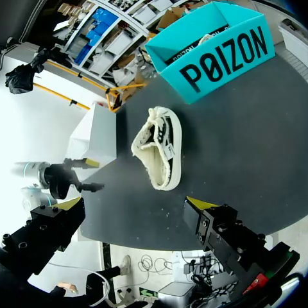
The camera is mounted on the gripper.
Point 109,103 and point 244,152: which is further from the camera?
point 109,103
Compute the depth of the box near 217,52 in camera coordinates. [centimeters] A rough figure will do.
24
Let me know the depth of point 146,90. [centimeters] A rough figure will do.
60
need distance the box near 217,52 to point 78,61
[centimeters] A rough figure will do.
241
Depth estimate for point 125,259, please. [centimeters] A rough figure will do.
129
Tell me the distance between the camera and point 119,66. [centimeters] A rough figure will do.
210
What distance separates point 78,61 from the camera, in centimeters? A rough figure will do.
165
What is the depth value of point 165,192, in centimeters? A rough figure will do.
38
